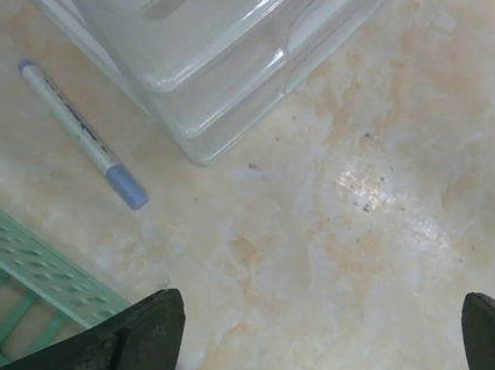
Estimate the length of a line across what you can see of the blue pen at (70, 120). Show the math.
True size ≈ 12.7 cm
Opposite edges: (20, 61), (142, 205)
Apparent size = √((142 − 20)² + (205 − 61)²) = 189 px
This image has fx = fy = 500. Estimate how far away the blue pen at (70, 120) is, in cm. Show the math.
Depth = focal length × true size ÷ apparent size = 500 × 12.7 ÷ 189 = 33.6 cm
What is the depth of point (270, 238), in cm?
34.2
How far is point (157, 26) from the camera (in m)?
0.17
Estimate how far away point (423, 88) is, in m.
0.36
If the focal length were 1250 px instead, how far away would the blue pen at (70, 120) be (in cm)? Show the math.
Depth = focal length × true size ÷ apparent size = 1250 × 12.7 ÷ 189 = 84.0 cm
